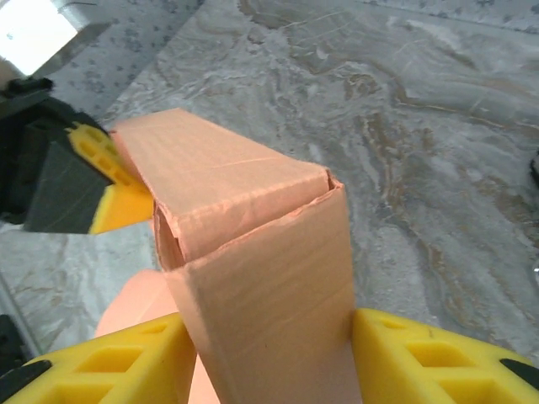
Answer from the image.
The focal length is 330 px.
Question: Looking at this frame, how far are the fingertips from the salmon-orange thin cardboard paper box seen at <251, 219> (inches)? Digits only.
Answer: 1.6

